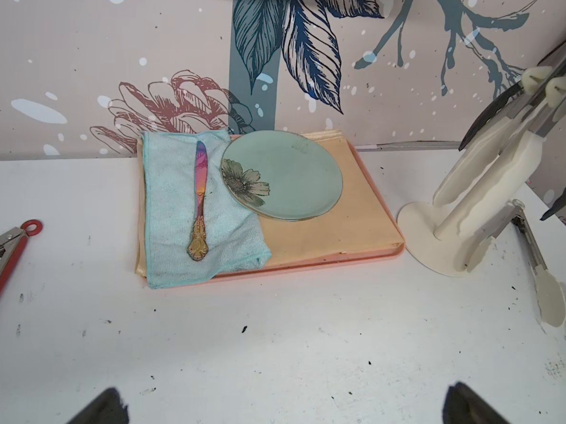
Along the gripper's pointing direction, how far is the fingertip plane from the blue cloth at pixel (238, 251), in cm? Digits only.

26.9

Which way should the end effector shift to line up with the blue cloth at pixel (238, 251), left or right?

left

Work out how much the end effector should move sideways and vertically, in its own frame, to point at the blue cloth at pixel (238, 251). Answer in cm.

left 4.9 and down 11.9

